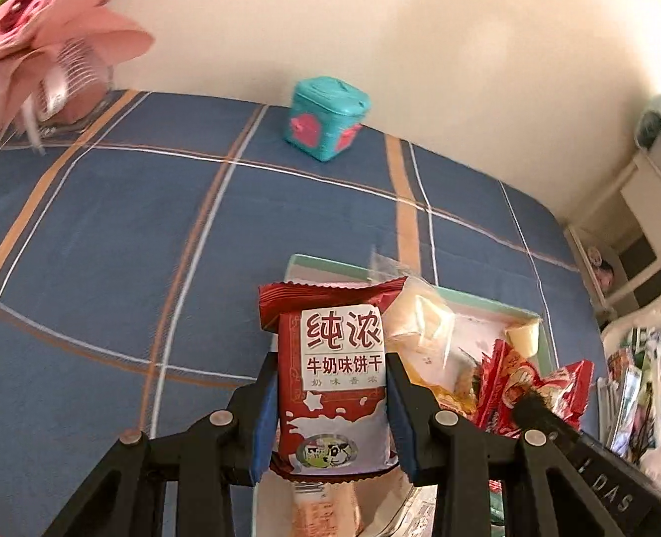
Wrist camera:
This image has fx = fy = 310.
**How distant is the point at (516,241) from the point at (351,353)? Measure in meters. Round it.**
They're about 0.42 meters apart.

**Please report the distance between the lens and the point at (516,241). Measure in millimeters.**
Depth: 410 millimeters.

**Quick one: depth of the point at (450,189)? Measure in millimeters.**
The depth is 421 millimeters.

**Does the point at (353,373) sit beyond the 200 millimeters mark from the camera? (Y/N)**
N

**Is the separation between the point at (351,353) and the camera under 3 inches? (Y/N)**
N

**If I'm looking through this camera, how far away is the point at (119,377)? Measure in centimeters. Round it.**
Its depth is about 17 centimeters.

